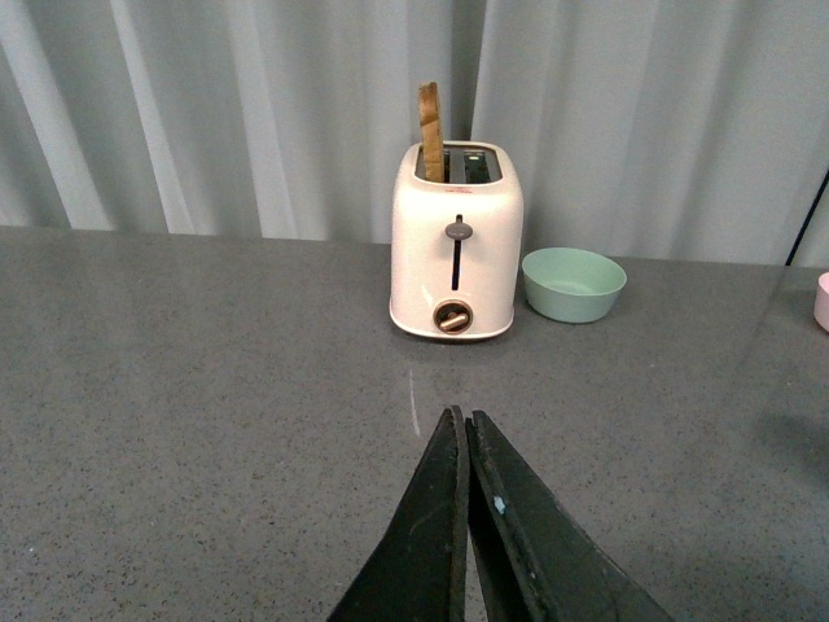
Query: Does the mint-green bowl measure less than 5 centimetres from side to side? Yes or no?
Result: No
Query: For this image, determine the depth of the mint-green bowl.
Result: Approx. 65.8 centimetres
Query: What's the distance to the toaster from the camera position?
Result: Approx. 45.7 centimetres
